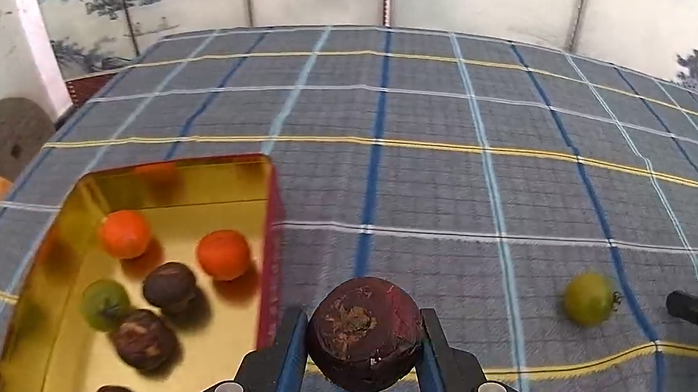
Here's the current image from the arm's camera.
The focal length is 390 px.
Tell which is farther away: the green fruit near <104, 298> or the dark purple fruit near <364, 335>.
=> Probably the green fruit.
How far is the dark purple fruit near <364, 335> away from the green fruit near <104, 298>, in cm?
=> 19.3 centimeters
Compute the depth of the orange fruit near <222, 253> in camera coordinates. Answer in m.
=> I'd say 0.236 meters.
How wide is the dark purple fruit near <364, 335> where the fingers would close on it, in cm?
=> Roughly 3.4 centimeters.
